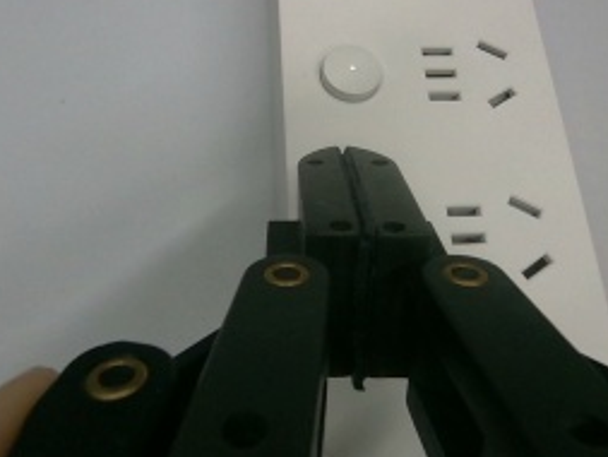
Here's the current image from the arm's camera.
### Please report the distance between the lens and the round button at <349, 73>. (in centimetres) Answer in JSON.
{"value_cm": 12.5}

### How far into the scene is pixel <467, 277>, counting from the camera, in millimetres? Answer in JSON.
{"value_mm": 79}

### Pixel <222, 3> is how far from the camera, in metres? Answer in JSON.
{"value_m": 0.171}

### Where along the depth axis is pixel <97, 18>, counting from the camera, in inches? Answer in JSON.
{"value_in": 6.5}

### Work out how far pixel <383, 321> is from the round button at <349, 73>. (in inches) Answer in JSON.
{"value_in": 2.6}

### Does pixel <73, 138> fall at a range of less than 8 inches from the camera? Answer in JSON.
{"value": true}

